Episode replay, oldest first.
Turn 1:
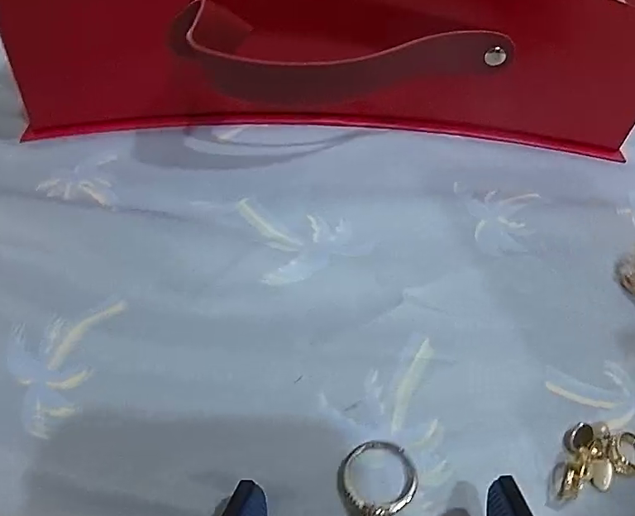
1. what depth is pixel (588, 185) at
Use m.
Estimated at 0.228 m.
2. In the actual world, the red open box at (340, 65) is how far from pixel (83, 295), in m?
My estimate is 0.122 m.
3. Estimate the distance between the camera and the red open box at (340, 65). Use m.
I'd estimate 0.182 m.
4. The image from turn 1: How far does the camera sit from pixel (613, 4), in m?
About 0.180 m from the camera.
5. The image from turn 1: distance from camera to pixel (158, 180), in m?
Estimated at 0.204 m.
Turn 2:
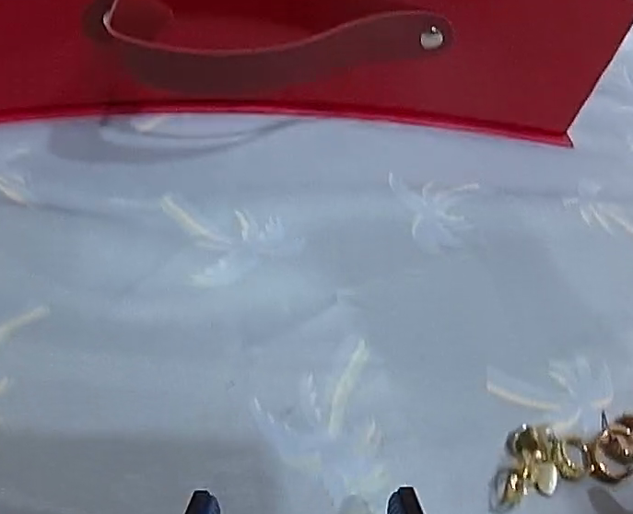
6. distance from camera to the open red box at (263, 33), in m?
Around 0.221 m.
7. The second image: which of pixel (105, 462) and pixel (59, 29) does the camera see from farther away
The farther one is pixel (59, 29).
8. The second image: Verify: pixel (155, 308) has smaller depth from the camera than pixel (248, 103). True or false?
True.
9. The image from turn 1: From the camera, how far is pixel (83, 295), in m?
Roughly 0.162 m from the viewpoint.
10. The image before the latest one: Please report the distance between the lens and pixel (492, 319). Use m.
0.165 m, roughly.
